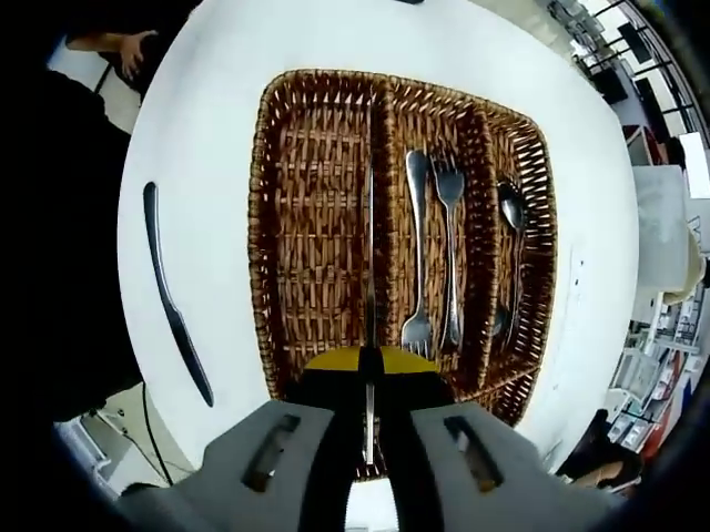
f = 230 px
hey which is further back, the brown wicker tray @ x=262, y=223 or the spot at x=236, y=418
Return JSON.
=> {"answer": "spot at x=236, y=418"}
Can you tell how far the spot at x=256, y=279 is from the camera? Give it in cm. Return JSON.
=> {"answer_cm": 12.3}
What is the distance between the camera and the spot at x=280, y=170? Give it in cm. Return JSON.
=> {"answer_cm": 16.8}
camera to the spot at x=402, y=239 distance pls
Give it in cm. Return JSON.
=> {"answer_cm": 18.6}
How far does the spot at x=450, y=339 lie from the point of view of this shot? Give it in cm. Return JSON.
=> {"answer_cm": 19.3}
